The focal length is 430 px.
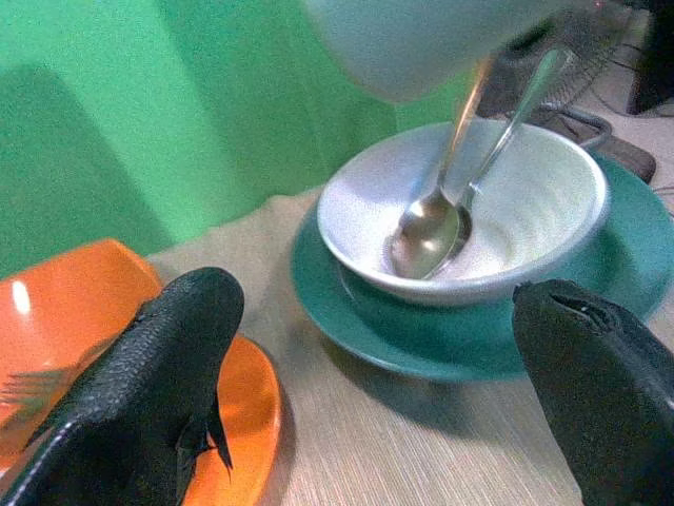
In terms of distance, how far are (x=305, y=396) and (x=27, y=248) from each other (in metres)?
0.275

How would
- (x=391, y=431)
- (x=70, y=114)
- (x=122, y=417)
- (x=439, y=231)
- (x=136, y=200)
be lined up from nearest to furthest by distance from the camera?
1. (x=122, y=417)
2. (x=391, y=431)
3. (x=439, y=231)
4. (x=70, y=114)
5. (x=136, y=200)

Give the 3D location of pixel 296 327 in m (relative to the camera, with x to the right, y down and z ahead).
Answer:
(-0.029, 0.050, 0.285)

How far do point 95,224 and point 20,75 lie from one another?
4.72 inches

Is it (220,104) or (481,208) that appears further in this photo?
(220,104)

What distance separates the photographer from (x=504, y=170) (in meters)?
0.274

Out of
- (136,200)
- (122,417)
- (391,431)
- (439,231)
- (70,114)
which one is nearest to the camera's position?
(122,417)

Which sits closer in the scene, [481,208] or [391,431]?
[391,431]

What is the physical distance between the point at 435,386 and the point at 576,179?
13.6 cm

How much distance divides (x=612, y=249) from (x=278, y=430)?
21.1 centimetres

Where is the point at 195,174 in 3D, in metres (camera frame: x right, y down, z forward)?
(-0.123, -0.066, 0.364)

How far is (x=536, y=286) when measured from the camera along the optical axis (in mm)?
94

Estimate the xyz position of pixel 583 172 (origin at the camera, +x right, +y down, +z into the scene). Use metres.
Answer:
(0.131, -0.043, 0.229)

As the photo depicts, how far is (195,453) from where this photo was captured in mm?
77

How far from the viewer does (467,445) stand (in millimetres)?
205

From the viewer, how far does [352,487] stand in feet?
0.675

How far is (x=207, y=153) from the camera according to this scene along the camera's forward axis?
1.169 feet

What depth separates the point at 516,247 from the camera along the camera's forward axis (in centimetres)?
24.6

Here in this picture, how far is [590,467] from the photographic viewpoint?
0.071 m

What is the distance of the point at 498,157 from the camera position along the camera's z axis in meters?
0.278

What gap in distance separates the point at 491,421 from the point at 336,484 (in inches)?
3.23

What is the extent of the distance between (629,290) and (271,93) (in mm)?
282

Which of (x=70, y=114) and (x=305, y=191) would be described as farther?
(x=305, y=191)
